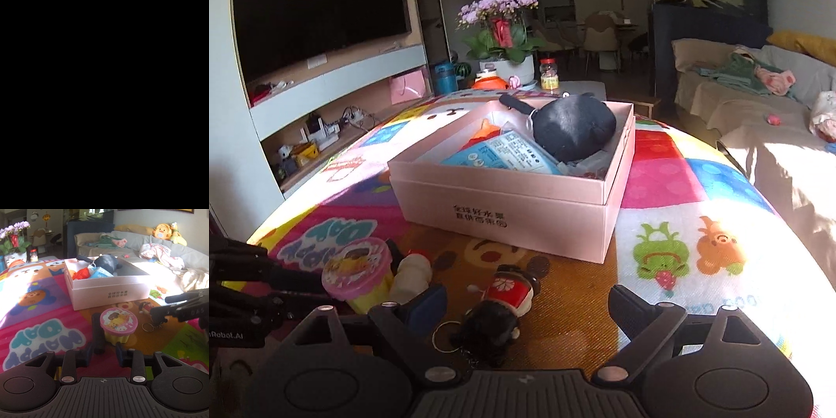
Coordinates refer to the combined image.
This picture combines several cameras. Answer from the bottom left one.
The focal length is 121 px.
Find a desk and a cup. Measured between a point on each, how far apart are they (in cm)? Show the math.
Desk: pixel (38, 308), depth ≈ 25.0 cm
Cup: pixel (118, 328), depth ≈ 15.6 cm
Gap across the image ≈ 17.1 cm
Depth gap = 25.0 − 15.6 = 9.4 cm
Distance = √(gap across the image² + depth gap²) = √(17.1² + 9.4²) = 19.5 cm
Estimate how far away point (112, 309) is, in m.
0.185
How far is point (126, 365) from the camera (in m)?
0.096
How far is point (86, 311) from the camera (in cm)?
25.2
